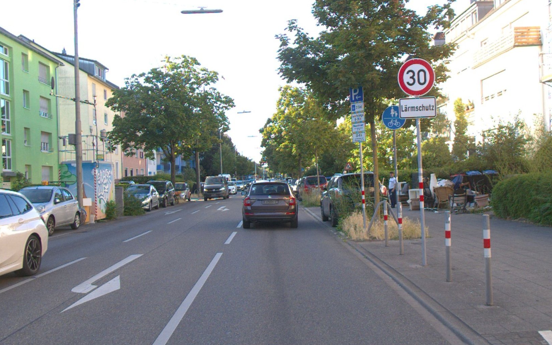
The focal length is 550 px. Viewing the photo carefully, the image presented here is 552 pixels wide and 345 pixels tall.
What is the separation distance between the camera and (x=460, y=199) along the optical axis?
19177 millimetres

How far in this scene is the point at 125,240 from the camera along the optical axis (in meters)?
14.8

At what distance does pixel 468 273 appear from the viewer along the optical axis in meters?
7.88

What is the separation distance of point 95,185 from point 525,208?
16246 millimetres

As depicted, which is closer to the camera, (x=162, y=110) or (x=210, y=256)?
(x=210, y=256)

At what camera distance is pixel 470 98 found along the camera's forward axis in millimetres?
34962

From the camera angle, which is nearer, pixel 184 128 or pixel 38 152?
pixel 184 128

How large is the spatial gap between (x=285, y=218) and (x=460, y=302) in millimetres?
9809

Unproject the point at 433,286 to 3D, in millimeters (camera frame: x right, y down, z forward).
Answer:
(2076, 1437, 7188)

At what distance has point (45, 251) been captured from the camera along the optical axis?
379 inches

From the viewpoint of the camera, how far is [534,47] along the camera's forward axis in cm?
2816

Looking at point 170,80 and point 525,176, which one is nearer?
point 525,176

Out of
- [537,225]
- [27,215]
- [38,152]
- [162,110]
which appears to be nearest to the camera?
[27,215]

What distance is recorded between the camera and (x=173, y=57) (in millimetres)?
41556

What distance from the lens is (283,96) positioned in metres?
50.9

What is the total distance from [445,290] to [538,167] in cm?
1116

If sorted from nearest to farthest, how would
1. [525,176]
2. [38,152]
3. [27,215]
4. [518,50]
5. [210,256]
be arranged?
1. [27,215]
2. [210,256]
3. [525,176]
4. [518,50]
5. [38,152]

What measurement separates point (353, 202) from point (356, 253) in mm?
5281

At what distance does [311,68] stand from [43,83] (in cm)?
3784

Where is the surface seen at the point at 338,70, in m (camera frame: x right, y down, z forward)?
(1.48, -2.32, 12.99)

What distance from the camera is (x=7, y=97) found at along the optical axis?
39619 millimetres

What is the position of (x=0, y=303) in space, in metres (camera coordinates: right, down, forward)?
(-3.49, 1.58, 6.92)

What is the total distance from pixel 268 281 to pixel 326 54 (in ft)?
24.5
